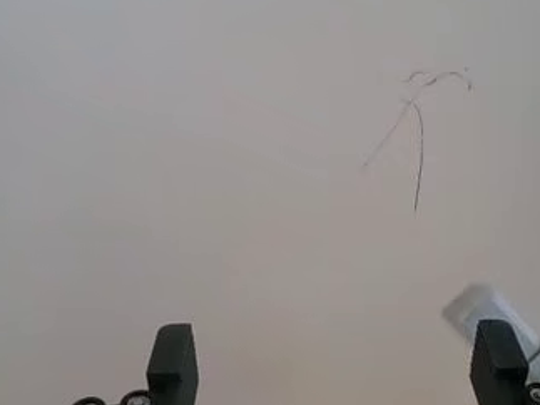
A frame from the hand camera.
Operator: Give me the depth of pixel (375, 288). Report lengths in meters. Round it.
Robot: That's 0.63 meters.
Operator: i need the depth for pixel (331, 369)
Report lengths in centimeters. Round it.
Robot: 60 centimeters from the camera.
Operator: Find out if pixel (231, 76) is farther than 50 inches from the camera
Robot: No
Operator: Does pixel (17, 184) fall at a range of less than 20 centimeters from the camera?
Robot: No
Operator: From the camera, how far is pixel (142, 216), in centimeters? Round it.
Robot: 49 centimeters or so.
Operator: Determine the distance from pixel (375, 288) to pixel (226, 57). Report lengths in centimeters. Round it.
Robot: Best guess: 26 centimeters.
